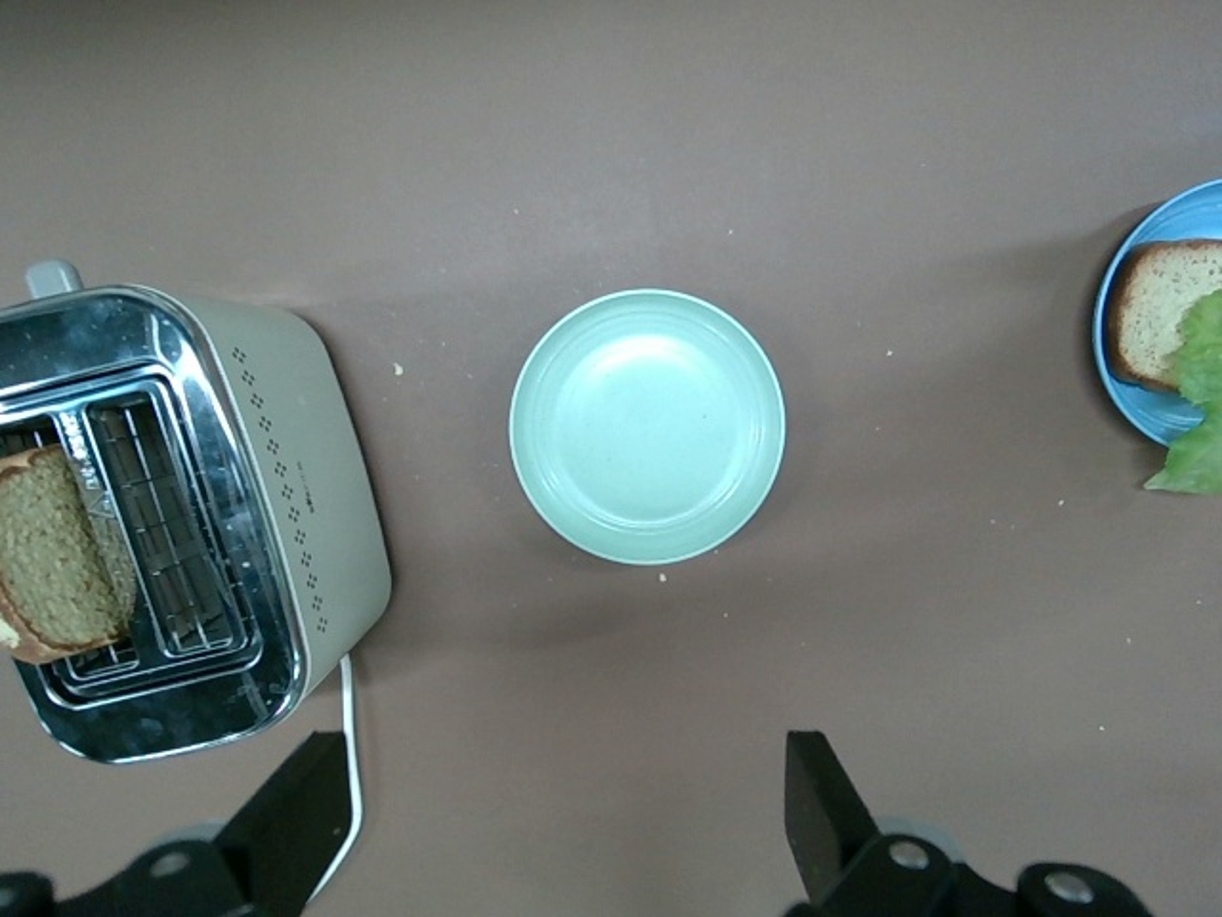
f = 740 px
[INFO] the blue plate at (646, 415) width (real): 197 mm
[INFO] depth to the toaster: 370 mm
